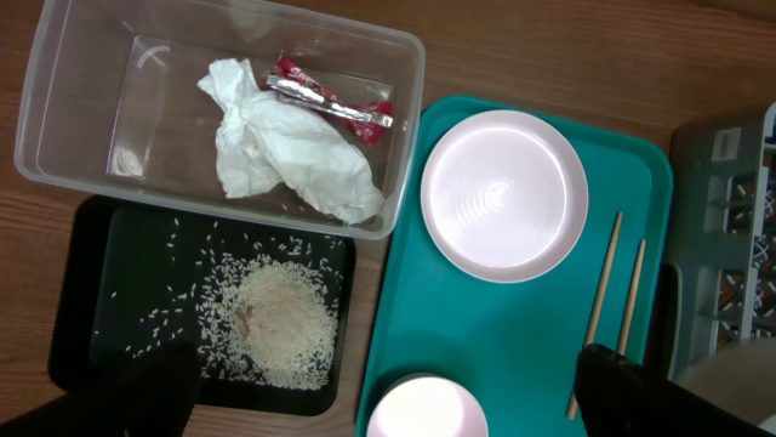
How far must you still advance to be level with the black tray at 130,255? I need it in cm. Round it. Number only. 28
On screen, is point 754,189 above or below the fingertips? above
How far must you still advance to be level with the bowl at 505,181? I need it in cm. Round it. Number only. 35
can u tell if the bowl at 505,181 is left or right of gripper right
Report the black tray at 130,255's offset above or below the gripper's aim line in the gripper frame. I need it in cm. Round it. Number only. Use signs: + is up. -14
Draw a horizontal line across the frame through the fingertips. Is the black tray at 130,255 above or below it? above
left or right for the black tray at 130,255 left
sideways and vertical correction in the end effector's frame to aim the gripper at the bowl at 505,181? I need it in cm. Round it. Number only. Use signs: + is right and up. (13, -8)
